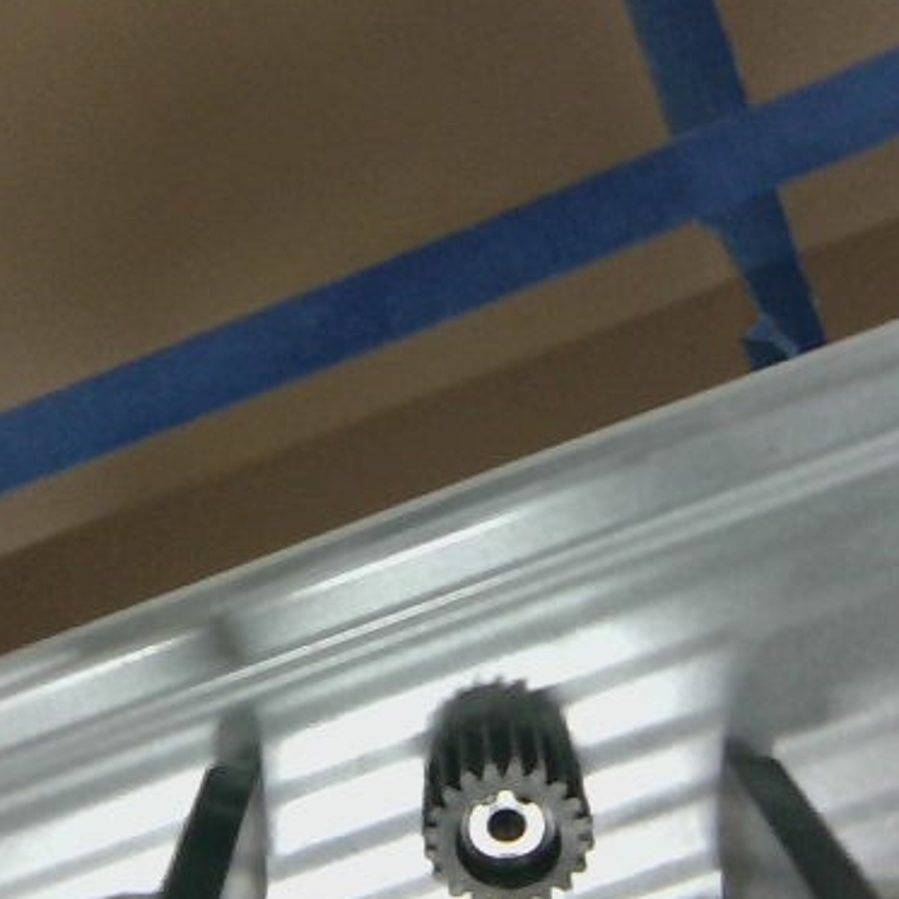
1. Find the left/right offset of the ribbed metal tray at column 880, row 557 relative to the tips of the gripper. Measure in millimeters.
48 right
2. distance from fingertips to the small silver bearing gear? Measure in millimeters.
18
